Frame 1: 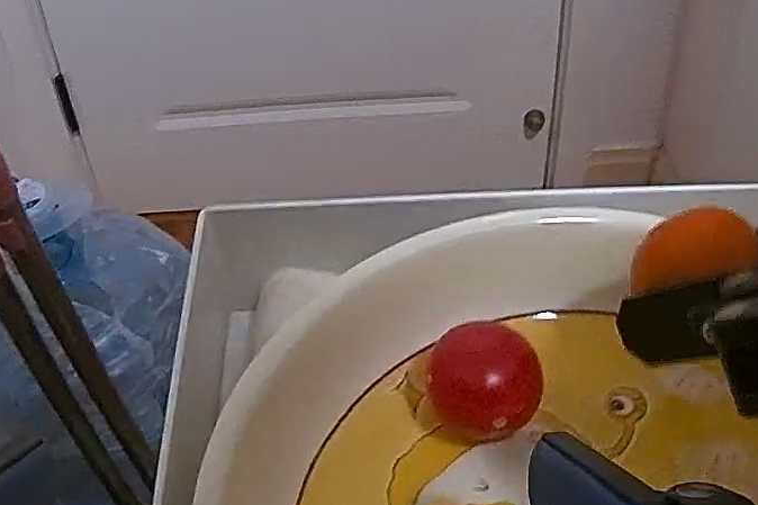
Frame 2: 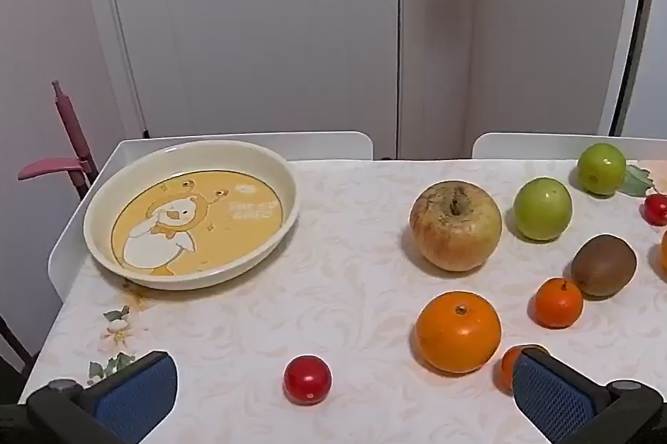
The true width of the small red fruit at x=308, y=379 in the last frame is three centimetres.
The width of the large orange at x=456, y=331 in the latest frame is six centimetres.
